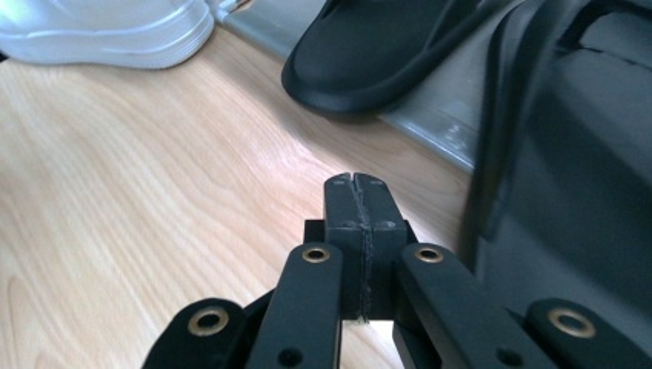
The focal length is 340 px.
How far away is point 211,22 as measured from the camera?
11.78 inches

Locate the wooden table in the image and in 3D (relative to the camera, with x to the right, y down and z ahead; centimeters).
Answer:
(116,191), at (-14.2, 0.5, 22.6)

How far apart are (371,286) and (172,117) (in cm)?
23.2

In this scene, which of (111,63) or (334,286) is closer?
(334,286)

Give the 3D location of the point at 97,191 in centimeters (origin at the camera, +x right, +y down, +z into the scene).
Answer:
(-15.7, 0.5, 22.9)

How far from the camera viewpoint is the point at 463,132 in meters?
0.21

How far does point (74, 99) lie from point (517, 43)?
0.34 metres

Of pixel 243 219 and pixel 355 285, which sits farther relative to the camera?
pixel 243 219

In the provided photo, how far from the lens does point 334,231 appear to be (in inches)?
3.02

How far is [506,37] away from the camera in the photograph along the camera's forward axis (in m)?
0.20

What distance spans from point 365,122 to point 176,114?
0.15 m

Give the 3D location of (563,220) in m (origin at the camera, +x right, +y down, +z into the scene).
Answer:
(0.121, 0.019, 0.168)

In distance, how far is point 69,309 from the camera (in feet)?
0.61

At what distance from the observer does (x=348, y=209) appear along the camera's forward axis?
0.09 m

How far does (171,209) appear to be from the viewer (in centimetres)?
21.1

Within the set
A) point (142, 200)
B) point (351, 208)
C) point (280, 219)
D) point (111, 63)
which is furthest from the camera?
point (111, 63)

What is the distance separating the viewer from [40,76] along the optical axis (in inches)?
12.41

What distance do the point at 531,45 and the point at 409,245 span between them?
185 mm
